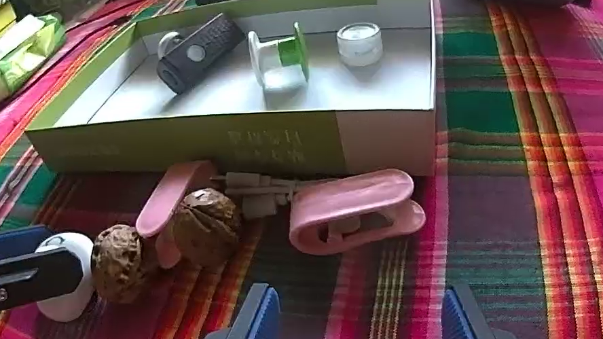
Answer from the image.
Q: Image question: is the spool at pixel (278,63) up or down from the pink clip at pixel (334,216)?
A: Up.
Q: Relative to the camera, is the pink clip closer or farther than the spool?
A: Closer.
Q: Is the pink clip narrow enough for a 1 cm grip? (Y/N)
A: N.
